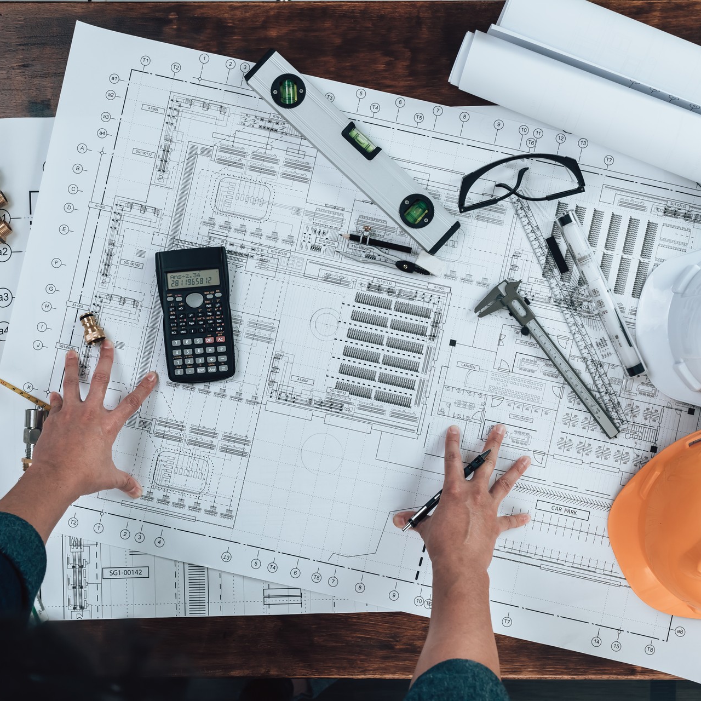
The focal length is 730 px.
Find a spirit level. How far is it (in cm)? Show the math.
Pixel: (355, 156)
Opposite edges: (259, 62), (443, 243)
Apparent size = √((443 - 259)² + (243 - 62)²) = 258 px
Actual size ≈ 30.8 cm
Distance = focal length × actual size / apparent size = 730 × 30.8 / 258 = 87.1 cm
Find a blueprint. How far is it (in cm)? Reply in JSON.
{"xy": [343, 345], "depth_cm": 89.2}
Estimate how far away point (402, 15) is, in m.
0.869
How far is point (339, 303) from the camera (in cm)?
89.3
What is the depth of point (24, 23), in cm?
88.3
